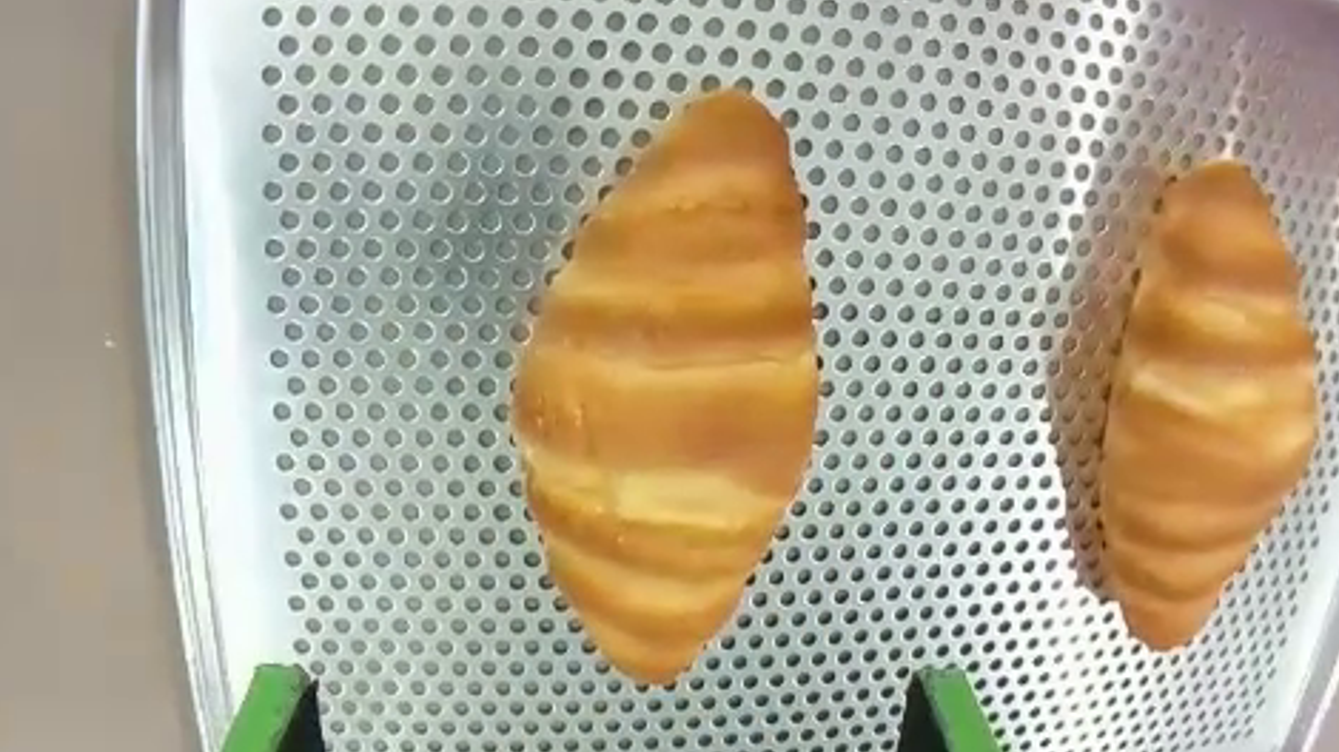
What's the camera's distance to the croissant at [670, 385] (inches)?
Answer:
8.5 in
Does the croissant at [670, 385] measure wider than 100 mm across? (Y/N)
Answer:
N
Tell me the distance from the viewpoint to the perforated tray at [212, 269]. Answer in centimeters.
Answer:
24.1 cm
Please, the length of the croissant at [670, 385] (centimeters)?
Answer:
11.8 cm
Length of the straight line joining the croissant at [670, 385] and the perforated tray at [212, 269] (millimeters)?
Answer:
117 mm
